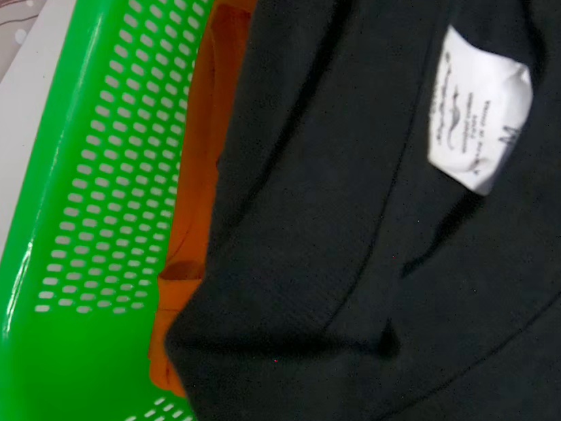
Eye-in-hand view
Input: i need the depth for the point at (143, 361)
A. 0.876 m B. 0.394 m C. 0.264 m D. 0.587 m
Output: C. 0.264 m
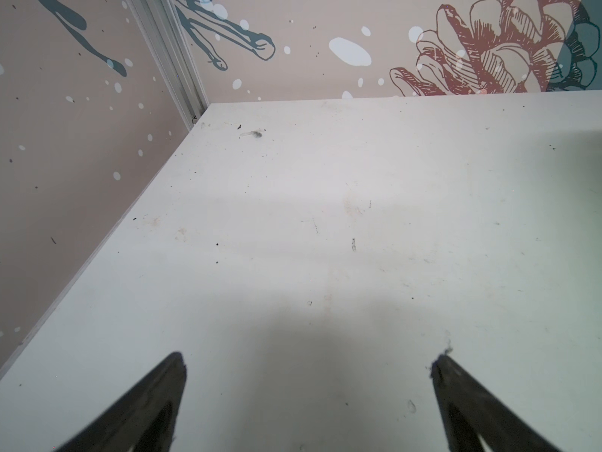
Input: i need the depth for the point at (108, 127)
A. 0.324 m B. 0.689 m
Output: A. 0.324 m
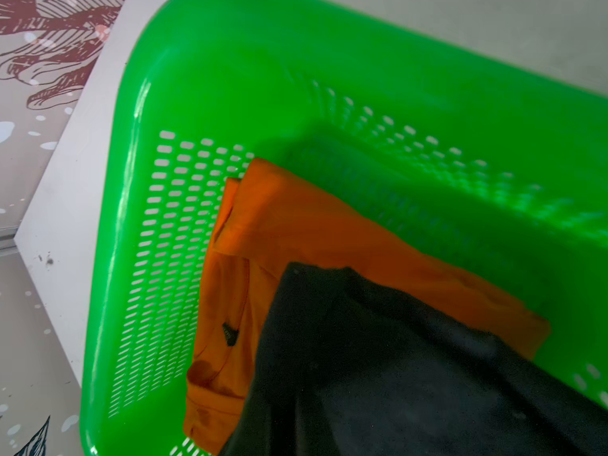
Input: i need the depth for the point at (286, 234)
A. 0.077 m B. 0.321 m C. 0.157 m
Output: C. 0.157 m
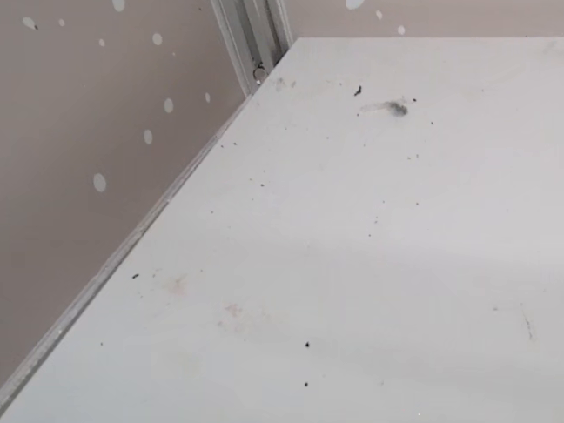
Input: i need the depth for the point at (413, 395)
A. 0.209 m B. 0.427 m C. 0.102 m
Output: A. 0.209 m
